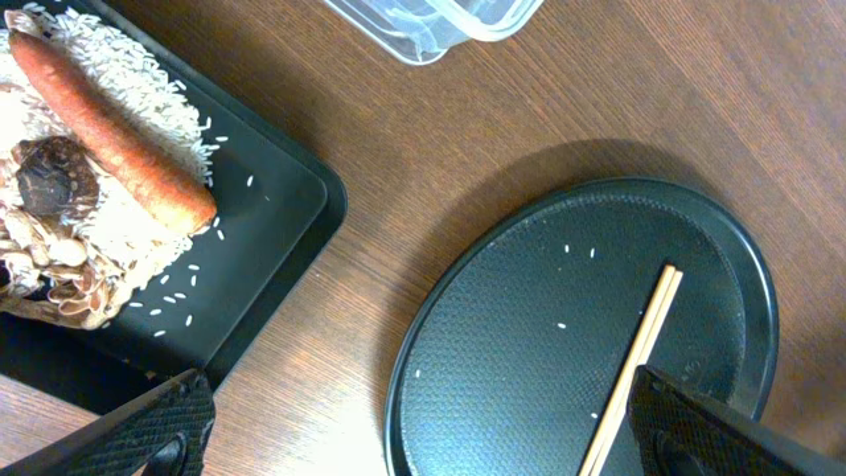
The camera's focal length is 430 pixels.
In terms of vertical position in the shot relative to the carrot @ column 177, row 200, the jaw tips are further down.
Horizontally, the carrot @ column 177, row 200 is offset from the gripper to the left.
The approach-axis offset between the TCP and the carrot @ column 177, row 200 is 14.3 centimeters.
